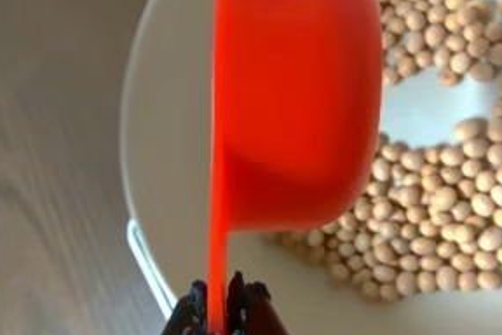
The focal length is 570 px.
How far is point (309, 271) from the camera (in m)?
0.204
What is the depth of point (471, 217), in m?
0.179
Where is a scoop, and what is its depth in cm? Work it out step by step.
Location: (295, 34)
Edge pixels: (213, 131), (375, 134)
Apparent size = sqrt((375 - 213)^2 + (134 - 131)^2) = 162 px
Physical size: about 2.8 cm
Depth = focal length * physical size / apparent size = 570 * 2.8 / 162 = 9.9 cm
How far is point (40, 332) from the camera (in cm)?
36.0
